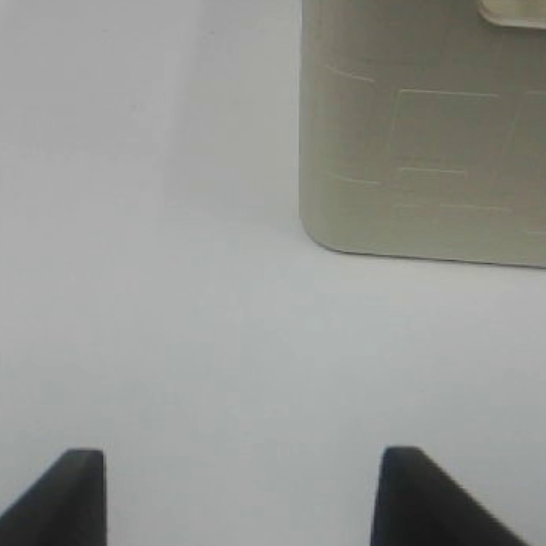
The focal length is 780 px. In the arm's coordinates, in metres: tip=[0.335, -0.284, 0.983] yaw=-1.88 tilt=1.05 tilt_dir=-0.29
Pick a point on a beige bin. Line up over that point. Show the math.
Beige bin: pixel (506, 129)
Spot straight below the gripper: below the image
Gap right in the image ≈ 0.121 m
Gap up in the image ≈ 0.232 m
Image right, in the arm's axes = (cos(yaw), sin(yaw)) = (cos(-1.88), sin(-1.88)) = (-0.304, -0.953)
Image up, in the arm's axes = (-sin(yaw), cos(yaw)) = (0.953, -0.304)
Move = gap right · image right + gap up · image up = 0.121 · (-0.304, -0.953) + 0.232 · (0.953, -0.304) = (0.184, -0.186) m
Target = tip + move = (0.335, -0.284) + (0.184, -0.186) = (0.519, -0.470) m
Length of the move = √(0.184² + (-0.186)²) = 0.262 m
Lined up to begin with (within 0.02 m)? 0.262 ≥ 0.02, so no
